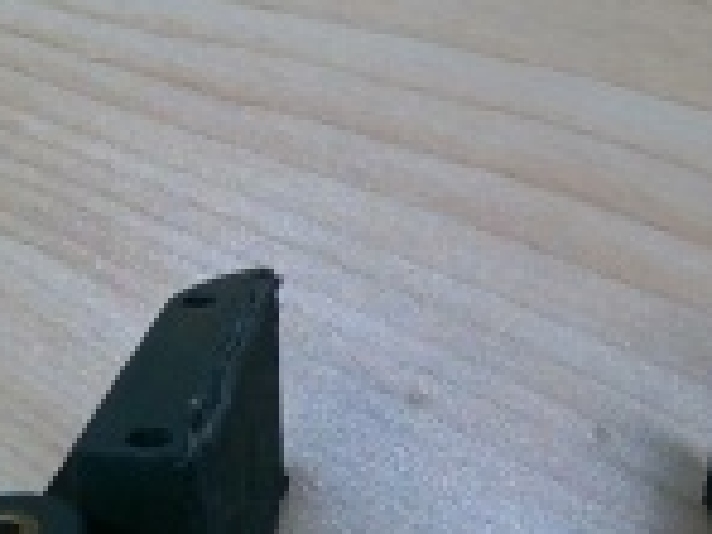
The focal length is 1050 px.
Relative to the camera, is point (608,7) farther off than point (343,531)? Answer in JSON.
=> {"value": true}
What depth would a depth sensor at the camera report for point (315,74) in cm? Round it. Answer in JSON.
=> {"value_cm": 14}
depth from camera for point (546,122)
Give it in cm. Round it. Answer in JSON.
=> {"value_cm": 14}
